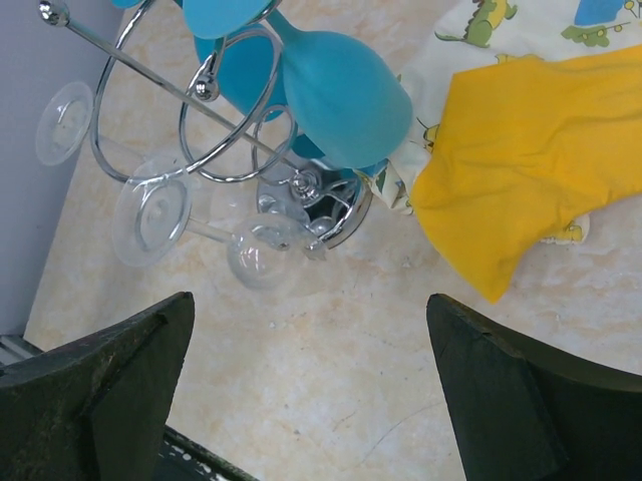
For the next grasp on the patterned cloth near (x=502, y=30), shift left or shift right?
Going by the photo, right.
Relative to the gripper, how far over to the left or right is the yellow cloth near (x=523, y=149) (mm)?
178 mm to the right, approximately.
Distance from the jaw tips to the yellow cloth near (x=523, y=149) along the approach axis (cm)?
19.6 cm ahead.
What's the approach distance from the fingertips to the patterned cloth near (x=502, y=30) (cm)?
Around 29.6 cm forward.
